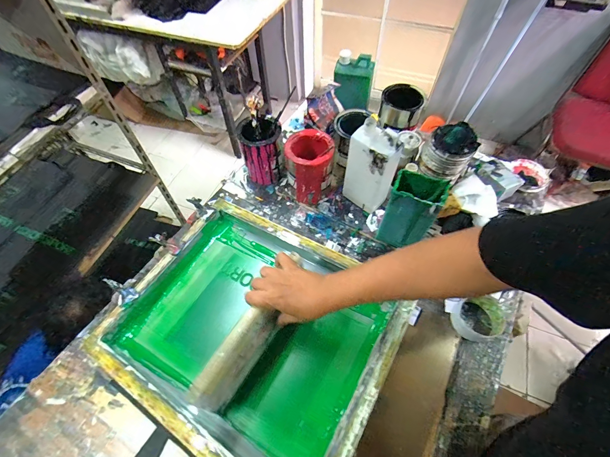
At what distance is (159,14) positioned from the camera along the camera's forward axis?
1.552 metres

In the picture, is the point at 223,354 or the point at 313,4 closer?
the point at 223,354

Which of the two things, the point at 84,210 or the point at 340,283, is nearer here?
the point at 340,283

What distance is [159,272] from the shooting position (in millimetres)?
619

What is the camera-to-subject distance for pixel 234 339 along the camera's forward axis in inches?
17.57

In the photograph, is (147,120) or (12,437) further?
(147,120)

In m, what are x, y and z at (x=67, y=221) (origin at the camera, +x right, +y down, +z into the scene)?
(-0.930, -0.026, 1.140)

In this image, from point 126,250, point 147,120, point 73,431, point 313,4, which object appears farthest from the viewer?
point 147,120

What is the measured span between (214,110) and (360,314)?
67.34 inches

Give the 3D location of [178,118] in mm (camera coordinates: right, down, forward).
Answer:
(-941, -825, 2171)

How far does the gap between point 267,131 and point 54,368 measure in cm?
66.9

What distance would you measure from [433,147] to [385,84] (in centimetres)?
176.8

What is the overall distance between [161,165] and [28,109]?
3.158ft

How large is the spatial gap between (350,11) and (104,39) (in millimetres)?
1440

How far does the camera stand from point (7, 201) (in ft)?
3.817

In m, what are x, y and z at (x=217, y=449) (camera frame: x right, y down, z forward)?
(-0.128, 0.325, 0.428)

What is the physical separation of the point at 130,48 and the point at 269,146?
1.554m

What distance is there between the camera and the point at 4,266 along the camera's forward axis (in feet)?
3.767

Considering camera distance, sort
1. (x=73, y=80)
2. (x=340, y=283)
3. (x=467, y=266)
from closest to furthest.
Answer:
(x=467, y=266)
(x=340, y=283)
(x=73, y=80)

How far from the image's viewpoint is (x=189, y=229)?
0.702 meters

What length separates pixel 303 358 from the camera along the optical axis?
54.0cm

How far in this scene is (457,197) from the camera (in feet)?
2.211

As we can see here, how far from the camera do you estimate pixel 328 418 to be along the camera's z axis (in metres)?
0.476
